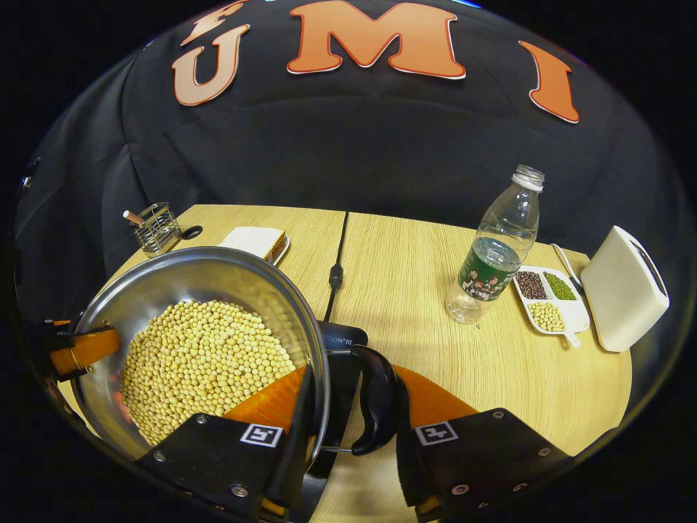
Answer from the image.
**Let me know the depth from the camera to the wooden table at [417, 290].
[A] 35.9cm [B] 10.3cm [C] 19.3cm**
[A] 35.9cm

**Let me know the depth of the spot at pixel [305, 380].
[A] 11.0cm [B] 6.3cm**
[A] 11.0cm

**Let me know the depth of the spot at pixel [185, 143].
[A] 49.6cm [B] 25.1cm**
[A] 49.6cm

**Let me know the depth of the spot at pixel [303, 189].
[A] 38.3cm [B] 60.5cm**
[B] 60.5cm

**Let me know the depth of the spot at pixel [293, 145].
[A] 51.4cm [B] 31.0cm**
[A] 51.4cm

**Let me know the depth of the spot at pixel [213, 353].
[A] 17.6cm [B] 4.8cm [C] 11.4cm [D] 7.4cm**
[A] 17.6cm

